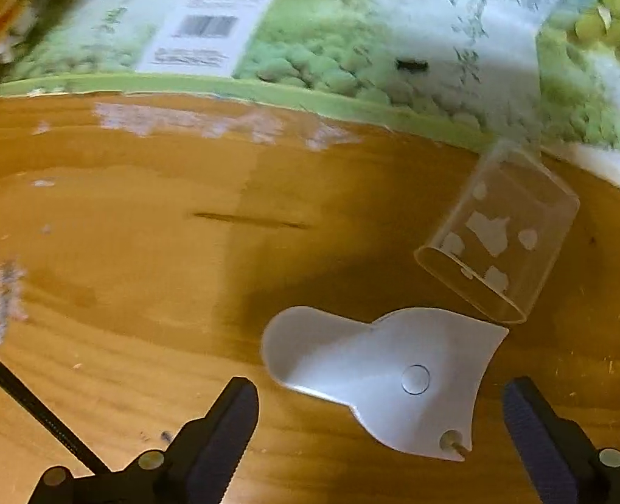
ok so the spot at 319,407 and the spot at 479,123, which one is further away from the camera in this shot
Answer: The spot at 479,123.
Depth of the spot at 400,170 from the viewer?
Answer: Approx. 15.3 cm.
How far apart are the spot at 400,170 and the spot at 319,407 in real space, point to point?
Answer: Approx. 10.2 cm.
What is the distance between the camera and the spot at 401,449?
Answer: Approx. 11.3 cm.
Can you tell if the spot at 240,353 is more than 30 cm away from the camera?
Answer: No.
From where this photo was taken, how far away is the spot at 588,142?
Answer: Approx. 15.7 cm.
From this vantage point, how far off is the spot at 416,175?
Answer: Approx. 15.2 cm.
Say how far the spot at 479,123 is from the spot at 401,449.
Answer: Approx. 14.6 cm.
